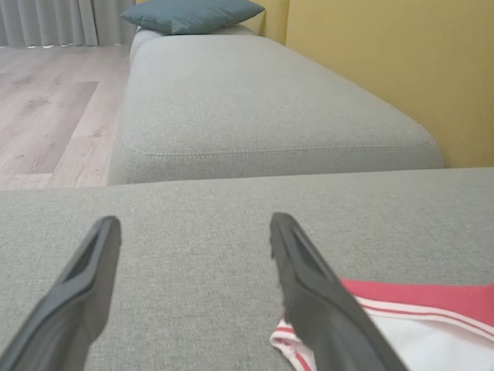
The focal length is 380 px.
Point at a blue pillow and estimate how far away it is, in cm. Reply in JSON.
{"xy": [189, 12], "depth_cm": 156.4}
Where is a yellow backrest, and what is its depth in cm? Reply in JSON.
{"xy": [473, 37], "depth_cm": 61.5}
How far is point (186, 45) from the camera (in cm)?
124.7
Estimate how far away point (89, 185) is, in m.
1.193
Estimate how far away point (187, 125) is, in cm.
63.3
